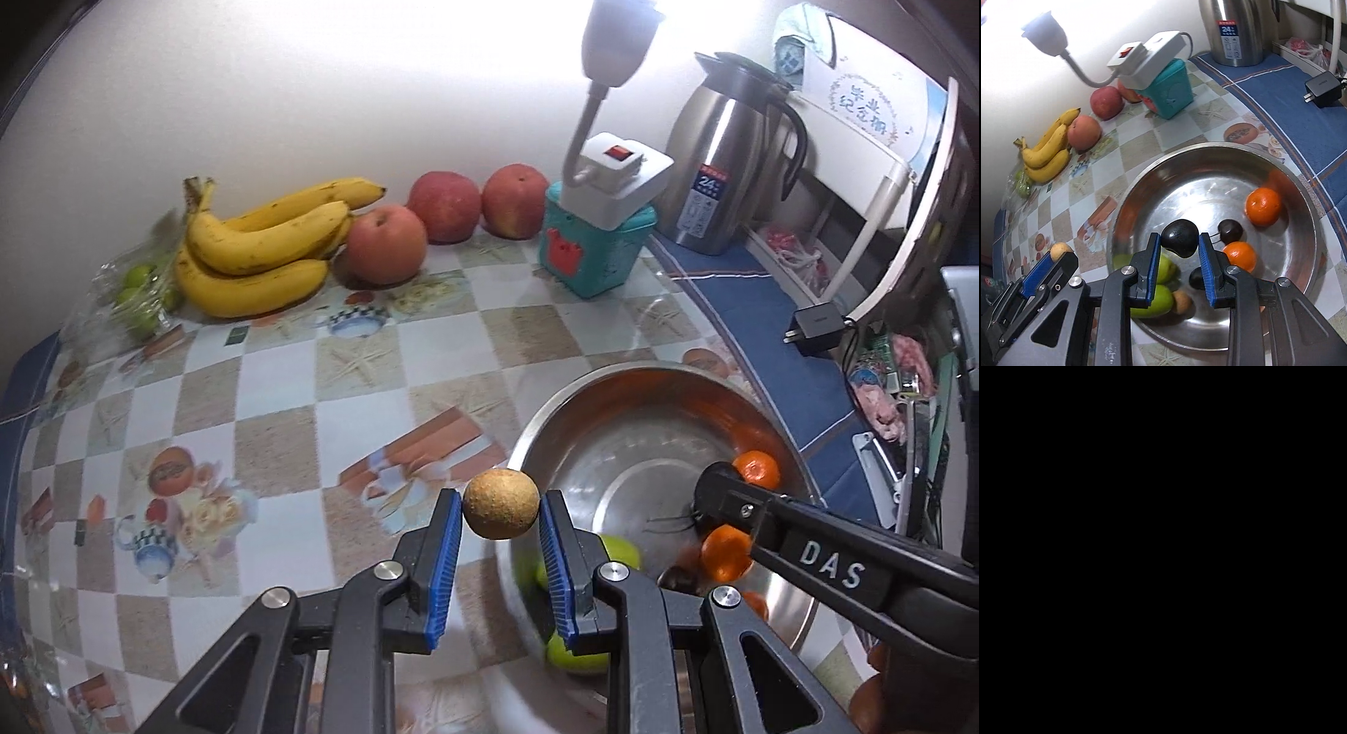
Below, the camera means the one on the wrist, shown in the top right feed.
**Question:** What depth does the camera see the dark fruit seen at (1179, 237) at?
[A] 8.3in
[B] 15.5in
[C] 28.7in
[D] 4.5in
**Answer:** D

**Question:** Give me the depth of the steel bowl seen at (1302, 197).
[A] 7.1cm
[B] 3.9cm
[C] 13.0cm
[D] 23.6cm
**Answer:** C

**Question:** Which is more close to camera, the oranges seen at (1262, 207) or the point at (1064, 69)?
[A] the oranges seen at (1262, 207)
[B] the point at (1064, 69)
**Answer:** A

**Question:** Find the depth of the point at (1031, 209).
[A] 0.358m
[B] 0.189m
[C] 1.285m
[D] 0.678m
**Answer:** A

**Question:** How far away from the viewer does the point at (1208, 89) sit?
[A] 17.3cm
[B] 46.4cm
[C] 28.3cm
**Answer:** C

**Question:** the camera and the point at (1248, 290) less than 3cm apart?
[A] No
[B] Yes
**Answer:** A

